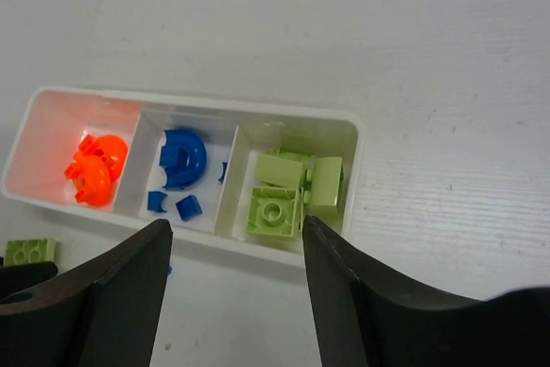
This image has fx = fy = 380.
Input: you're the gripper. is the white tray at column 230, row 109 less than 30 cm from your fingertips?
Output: Yes.
